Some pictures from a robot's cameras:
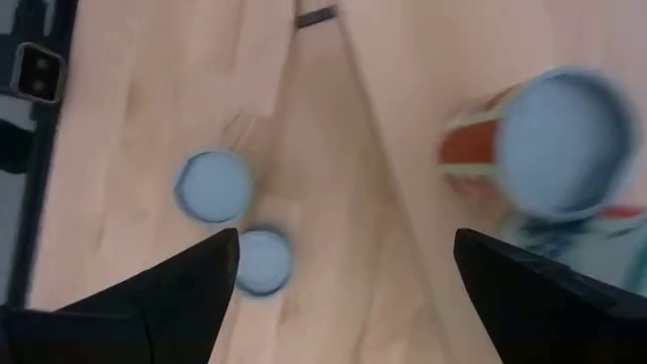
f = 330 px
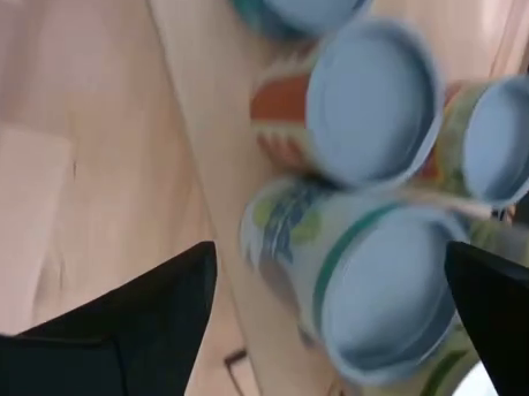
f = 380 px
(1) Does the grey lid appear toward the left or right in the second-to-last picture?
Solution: left
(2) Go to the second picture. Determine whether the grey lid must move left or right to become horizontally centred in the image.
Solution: left
